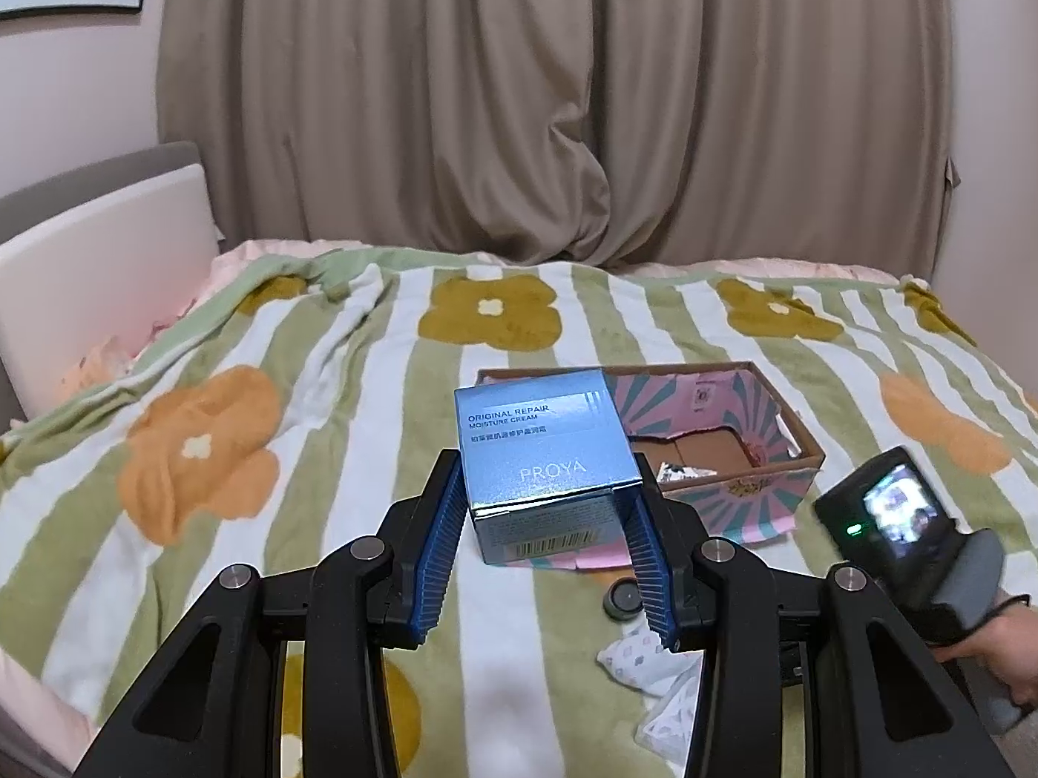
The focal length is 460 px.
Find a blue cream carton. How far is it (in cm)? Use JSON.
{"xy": [553, 482], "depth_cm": 10.7}
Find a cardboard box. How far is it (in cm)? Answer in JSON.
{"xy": [722, 418], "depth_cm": 55.2}
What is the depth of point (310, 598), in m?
0.066
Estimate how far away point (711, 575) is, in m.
0.074
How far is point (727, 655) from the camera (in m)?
0.056
